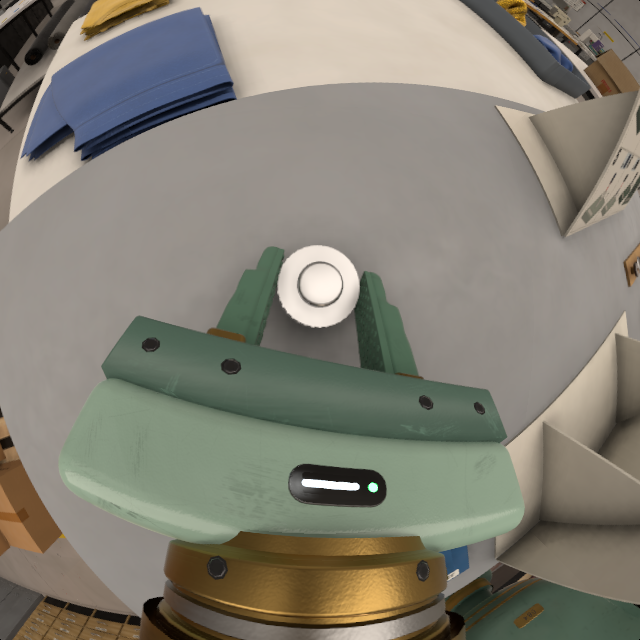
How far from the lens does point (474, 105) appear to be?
0.218 meters

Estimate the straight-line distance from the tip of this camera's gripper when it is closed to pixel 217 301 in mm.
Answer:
70

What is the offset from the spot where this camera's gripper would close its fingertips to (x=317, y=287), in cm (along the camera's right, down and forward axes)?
(-0.2, 0.9, -1.4)

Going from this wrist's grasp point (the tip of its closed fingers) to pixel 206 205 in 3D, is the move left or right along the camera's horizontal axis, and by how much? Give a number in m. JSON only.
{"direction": "left", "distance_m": 0.080}

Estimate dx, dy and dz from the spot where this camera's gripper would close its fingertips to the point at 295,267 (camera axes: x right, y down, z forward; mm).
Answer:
(-13, -2, -9)

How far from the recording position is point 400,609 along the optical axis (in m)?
0.023

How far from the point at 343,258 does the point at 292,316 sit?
0.138 feet

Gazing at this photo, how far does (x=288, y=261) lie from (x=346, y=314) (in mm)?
42

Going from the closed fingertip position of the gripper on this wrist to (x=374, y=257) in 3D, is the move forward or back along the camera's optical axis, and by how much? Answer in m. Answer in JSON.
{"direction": "forward", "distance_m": 0.035}

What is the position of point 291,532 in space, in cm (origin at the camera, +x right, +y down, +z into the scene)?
(-0.5, 3.5, 3.5)

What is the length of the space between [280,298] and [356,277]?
4.3cm

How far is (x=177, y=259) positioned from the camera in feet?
0.539

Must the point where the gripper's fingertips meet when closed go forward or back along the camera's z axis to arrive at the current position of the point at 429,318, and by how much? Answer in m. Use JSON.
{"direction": "forward", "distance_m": 0.041}

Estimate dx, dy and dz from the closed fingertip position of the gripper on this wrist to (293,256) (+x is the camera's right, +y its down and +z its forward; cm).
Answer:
(-1.4, -0.8, -0.9)

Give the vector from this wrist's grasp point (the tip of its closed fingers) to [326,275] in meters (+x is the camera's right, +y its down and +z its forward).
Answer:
(0.003, 0.003, -0.013)

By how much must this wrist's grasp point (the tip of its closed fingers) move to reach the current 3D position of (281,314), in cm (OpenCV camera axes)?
(-2.5, 2.2, 2.4)

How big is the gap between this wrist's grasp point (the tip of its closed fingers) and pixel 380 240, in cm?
6.5

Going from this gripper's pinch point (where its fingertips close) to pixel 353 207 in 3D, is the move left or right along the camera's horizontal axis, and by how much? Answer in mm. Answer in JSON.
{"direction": "right", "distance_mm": 24}

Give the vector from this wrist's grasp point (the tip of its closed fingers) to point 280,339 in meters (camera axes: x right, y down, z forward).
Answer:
(-0.026, 0.038, 0.023)

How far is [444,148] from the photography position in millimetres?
203
